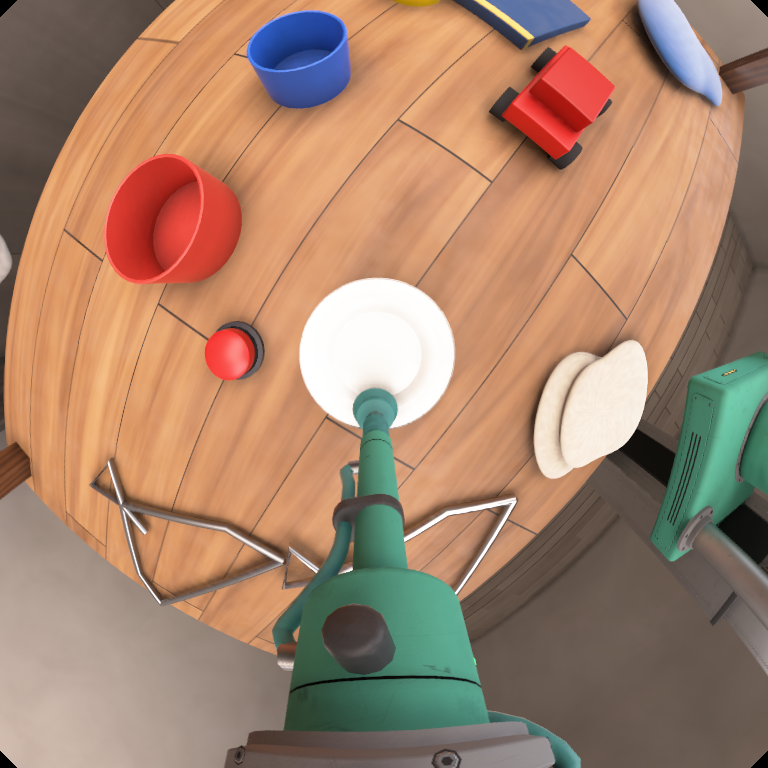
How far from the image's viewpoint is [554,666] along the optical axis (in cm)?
103.9

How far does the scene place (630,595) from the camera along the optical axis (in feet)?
3.230

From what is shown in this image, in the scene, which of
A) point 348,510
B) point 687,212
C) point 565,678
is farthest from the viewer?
point 565,678

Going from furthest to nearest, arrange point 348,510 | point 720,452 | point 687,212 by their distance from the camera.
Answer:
point 720,452
point 687,212
point 348,510

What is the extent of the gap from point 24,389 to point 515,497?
696 millimetres

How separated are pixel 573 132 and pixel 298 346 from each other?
1.008 ft

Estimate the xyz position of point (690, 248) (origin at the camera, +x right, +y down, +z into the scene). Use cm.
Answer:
(38.4, -17.0, 24.3)

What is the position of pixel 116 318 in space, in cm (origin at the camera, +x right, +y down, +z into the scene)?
(-28.0, -6.9, 24.8)

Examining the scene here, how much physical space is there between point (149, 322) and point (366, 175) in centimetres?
24.5

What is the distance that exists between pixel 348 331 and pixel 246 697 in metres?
1.686

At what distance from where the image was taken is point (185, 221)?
8.88 inches

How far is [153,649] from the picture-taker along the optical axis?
783mm

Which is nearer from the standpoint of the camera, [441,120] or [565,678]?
[441,120]

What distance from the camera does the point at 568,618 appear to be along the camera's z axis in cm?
119.9

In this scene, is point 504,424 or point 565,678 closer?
point 504,424

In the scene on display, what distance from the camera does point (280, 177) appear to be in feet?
0.734

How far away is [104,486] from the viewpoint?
0.307 m

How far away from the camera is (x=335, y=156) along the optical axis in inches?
8.68

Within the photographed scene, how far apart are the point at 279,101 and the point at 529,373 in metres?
0.342

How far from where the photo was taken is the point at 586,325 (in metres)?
0.269

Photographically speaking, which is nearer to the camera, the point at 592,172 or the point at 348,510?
the point at 348,510

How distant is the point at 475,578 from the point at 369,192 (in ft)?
1.496

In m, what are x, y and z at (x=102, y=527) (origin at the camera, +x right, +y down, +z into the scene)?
(-0.444, 0.227, 0.330)
